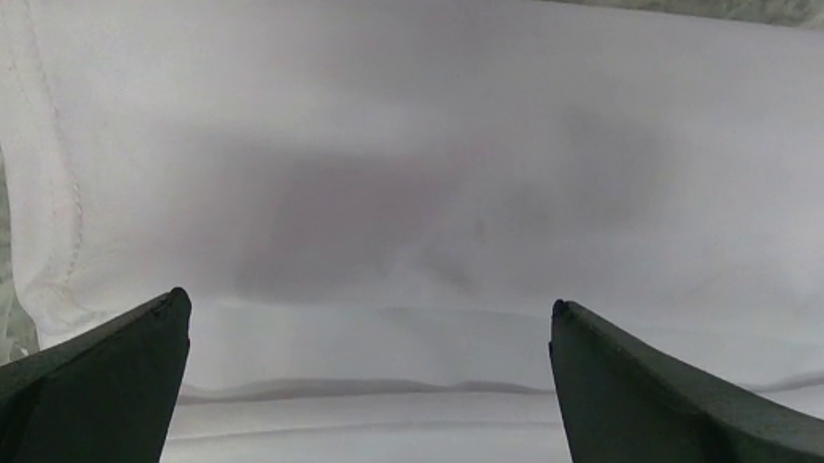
Q1. Along the approach axis only, how far from the fingertips to the white cloth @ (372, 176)? [cm] Round it.
A1. 6 cm.

